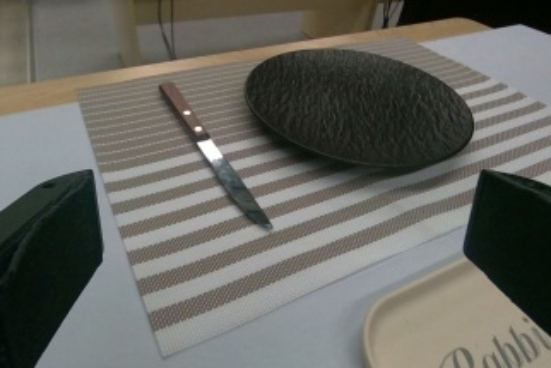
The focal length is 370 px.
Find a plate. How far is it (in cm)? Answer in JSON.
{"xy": [360, 103], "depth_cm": 36.9}
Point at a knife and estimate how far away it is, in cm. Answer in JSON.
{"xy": [214, 153], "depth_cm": 30.4}
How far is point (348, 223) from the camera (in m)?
0.260
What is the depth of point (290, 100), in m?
0.360
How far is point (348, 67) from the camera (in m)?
0.410
